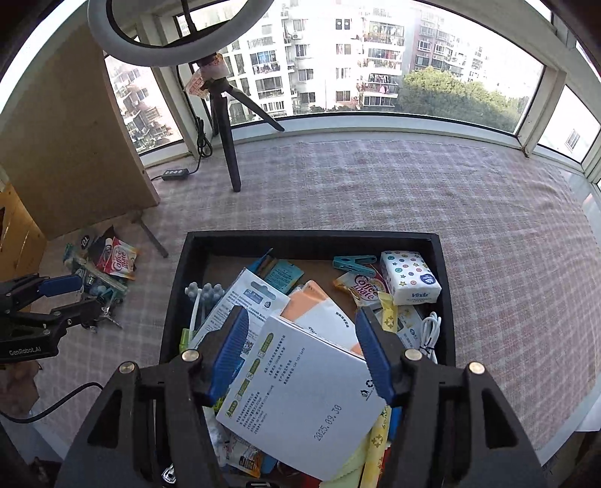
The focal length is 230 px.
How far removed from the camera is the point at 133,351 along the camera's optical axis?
0.796 ft

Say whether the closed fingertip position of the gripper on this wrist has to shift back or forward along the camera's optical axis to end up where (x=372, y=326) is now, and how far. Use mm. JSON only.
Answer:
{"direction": "back", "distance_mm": 36}

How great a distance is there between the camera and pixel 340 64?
1.034ft

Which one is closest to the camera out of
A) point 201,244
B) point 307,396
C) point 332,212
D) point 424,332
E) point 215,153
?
point 307,396

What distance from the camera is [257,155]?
0.39 m

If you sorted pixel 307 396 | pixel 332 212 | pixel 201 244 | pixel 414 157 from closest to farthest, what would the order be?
pixel 307 396 < pixel 201 244 < pixel 332 212 < pixel 414 157

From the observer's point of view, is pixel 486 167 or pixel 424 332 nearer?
pixel 424 332

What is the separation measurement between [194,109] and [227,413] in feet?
1.49

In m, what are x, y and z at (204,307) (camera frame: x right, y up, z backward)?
(-0.104, -0.061, -0.227)

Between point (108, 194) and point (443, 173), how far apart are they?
0.63m

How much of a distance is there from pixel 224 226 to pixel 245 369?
0.719 feet

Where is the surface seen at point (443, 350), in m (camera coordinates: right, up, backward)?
(0.142, -0.100, -0.184)

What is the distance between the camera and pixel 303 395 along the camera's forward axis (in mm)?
150

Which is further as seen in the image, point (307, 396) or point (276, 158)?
point (276, 158)

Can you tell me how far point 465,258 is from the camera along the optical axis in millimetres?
268

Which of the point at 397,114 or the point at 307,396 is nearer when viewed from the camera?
the point at 307,396

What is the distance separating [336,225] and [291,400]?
0.737 feet

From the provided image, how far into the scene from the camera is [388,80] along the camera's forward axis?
33.4 cm

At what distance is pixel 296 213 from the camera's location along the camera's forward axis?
0.33 m

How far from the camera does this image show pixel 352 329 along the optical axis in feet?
0.67

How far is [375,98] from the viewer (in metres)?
0.37

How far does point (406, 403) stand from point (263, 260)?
0.24 metres

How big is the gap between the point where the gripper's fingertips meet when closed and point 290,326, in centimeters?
4.7

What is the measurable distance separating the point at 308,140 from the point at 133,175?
0.33m

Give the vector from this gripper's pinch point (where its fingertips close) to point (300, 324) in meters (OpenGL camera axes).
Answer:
(-0.002, -0.032, -0.075)

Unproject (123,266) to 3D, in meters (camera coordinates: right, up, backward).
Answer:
(-0.283, -0.027, -0.286)

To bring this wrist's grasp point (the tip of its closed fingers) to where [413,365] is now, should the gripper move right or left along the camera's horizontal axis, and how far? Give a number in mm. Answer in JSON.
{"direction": "right", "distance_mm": 39}
